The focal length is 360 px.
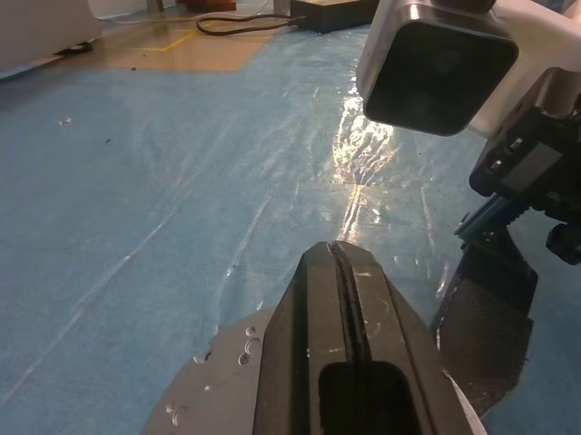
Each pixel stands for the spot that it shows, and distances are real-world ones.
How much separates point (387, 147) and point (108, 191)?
0.226 meters

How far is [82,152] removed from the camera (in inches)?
12.09

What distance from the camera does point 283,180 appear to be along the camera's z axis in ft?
0.882

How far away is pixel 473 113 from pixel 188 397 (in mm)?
129

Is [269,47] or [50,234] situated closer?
[50,234]

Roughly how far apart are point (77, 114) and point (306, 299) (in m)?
0.401

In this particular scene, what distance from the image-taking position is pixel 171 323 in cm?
17.1

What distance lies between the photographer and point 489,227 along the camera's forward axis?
13.8 centimetres

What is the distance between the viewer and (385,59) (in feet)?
0.357

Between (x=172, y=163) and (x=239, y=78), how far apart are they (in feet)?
0.686

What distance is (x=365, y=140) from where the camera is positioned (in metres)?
0.314

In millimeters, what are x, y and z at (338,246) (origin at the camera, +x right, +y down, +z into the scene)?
(11, 6, 90)

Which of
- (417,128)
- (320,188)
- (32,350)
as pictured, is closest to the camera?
(417,128)

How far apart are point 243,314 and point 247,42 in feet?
1.794

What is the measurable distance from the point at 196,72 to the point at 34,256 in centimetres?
34.2

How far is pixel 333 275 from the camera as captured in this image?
76mm

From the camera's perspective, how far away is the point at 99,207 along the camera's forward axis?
9.68 inches

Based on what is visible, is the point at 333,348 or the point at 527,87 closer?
the point at 333,348

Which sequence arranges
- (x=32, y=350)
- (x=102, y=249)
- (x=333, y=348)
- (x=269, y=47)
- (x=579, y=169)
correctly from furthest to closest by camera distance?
(x=269, y=47), (x=102, y=249), (x=32, y=350), (x=579, y=169), (x=333, y=348)

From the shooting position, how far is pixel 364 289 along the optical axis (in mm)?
72

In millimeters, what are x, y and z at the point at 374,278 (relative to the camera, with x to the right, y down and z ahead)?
(17, 12, 76)

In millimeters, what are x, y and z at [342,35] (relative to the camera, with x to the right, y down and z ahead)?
(84, -320, 600)
